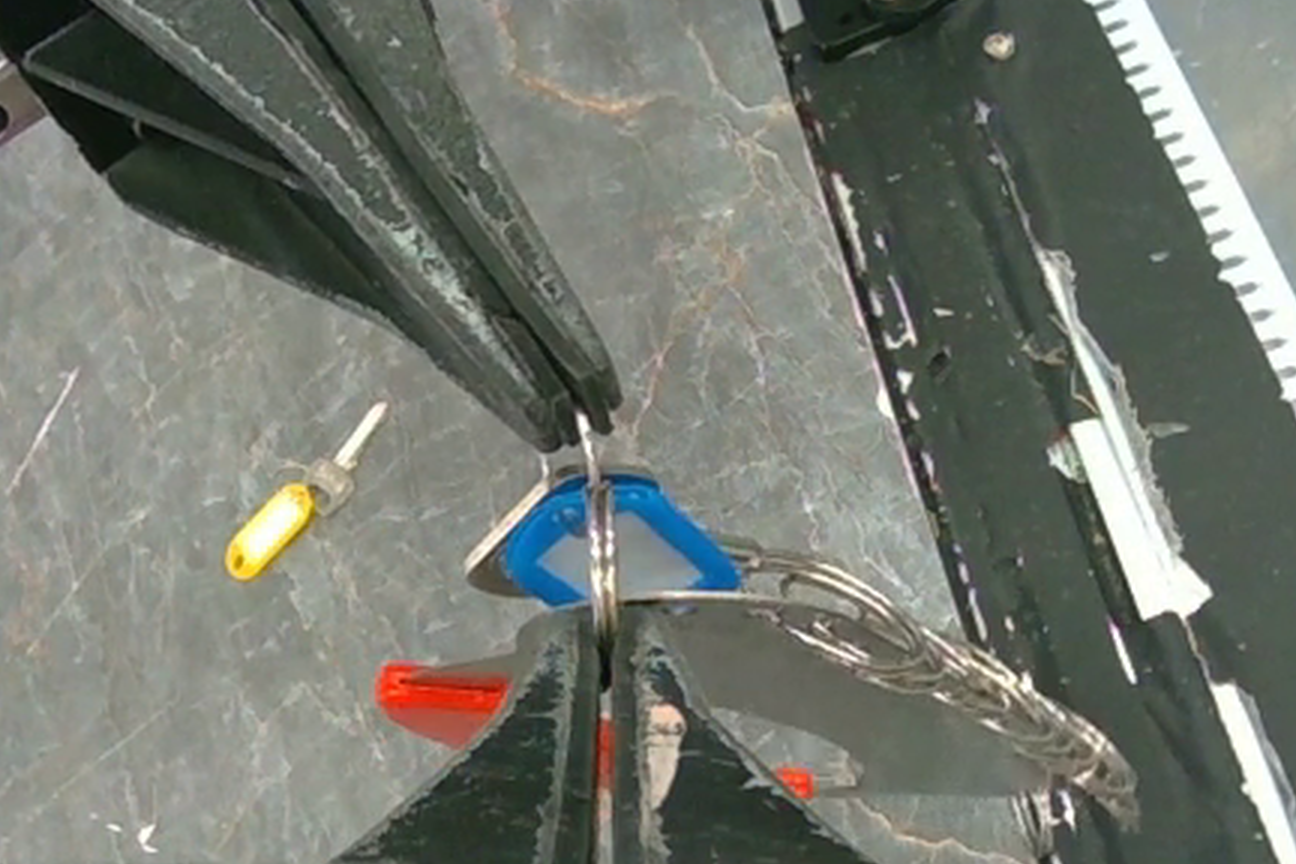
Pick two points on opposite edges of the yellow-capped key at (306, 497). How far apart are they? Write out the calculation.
Real size ≈ 8.0 cm
Edge pixels: (227, 569), (368, 443)
Size in pixels = √((368 − 227)² + (569 − 443)²) = 189 px
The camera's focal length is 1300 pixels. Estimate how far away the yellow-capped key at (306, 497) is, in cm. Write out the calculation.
Depth = focal length × real size / size in pixels = 1300 × 8.0 / 189 = 55.0 cm
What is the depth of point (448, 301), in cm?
13.8
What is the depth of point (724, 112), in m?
0.533
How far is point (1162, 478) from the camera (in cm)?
40.9
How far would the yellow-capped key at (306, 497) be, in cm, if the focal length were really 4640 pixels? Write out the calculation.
Depth = focal length × real size / size in pixels = 4640 × 8.0 / 189 = 196.4 cm
